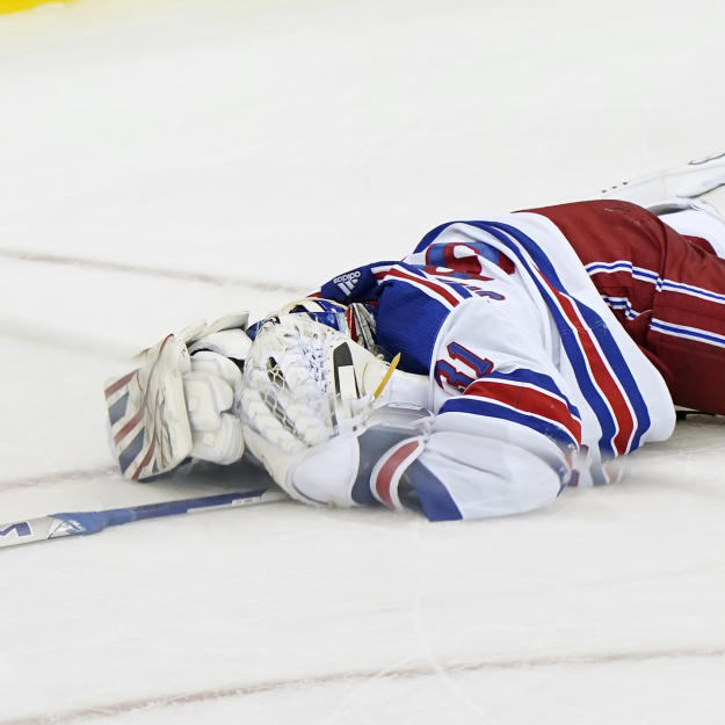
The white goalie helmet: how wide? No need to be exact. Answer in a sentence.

The white goalie helmet is roughly 25 cm across.

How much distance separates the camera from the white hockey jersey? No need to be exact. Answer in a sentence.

The white hockey jersey appears at a camera distance of 397 cm.

